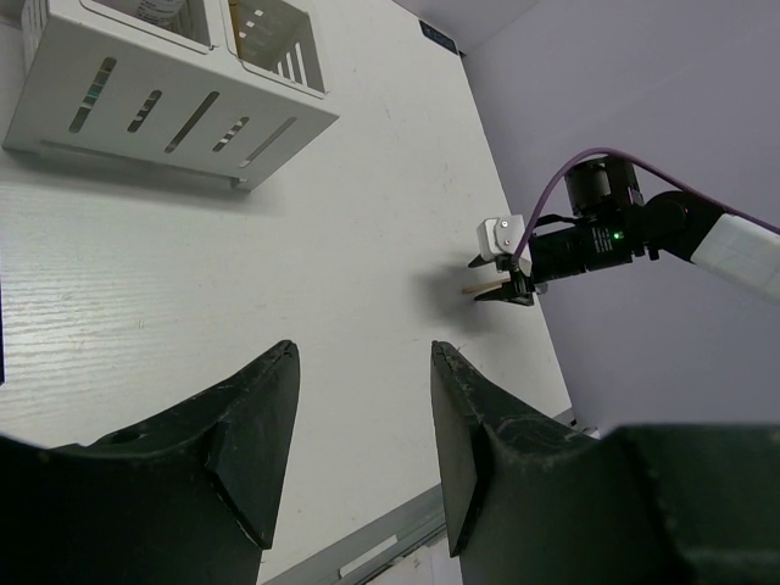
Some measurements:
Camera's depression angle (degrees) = 40
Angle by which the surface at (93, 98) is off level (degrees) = 90
